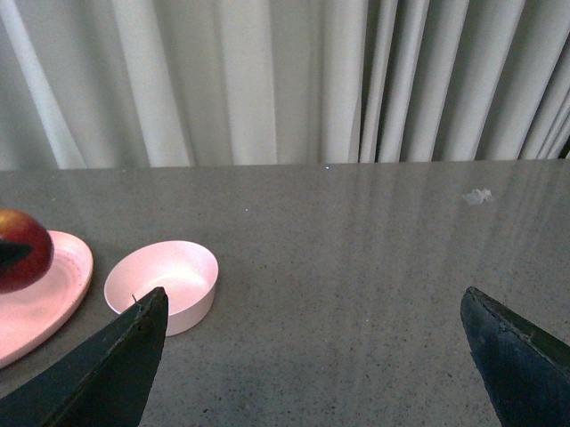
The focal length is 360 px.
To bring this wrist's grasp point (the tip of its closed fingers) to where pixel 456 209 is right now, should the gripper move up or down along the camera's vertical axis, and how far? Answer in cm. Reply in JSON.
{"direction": "up", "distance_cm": 3.6}

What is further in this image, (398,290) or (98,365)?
(398,290)

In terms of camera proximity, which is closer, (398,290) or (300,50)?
(398,290)

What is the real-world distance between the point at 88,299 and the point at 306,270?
0.262 m

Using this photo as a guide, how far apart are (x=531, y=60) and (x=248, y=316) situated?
2.104 ft

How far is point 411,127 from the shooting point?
26.92 inches

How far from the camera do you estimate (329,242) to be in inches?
19.83

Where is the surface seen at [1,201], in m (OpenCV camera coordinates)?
(-0.490, -0.028, 0.606)

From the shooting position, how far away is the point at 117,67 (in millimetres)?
630

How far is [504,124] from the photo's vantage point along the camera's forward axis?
0.682 metres

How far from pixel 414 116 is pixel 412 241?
286 mm

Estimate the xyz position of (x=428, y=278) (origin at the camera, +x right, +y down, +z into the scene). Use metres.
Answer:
(0.178, 0.076, 0.439)

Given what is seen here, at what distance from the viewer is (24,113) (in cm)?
67.0

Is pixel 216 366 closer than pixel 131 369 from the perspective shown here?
No

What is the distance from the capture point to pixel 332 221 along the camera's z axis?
21.51 inches

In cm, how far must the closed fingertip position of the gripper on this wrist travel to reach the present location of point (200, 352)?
28.9

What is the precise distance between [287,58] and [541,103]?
48.1 cm

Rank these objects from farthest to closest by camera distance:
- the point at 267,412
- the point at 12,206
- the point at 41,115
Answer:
the point at 41,115, the point at 12,206, the point at 267,412

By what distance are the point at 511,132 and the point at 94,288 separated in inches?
30.00

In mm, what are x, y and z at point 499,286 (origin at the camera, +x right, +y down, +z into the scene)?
(259, 83, 427)

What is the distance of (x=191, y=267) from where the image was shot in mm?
435

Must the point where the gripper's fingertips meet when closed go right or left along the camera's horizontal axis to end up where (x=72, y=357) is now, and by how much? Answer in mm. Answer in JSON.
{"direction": "left", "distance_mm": 51}

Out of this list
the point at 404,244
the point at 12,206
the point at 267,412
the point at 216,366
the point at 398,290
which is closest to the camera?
the point at 267,412

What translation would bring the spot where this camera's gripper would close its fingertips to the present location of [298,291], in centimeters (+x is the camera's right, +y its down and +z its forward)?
(0.8, 6.5, 32.2)

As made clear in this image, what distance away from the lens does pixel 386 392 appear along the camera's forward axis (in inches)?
12.43

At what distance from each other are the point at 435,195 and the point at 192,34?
501 millimetres

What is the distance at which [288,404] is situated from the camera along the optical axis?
307 mm
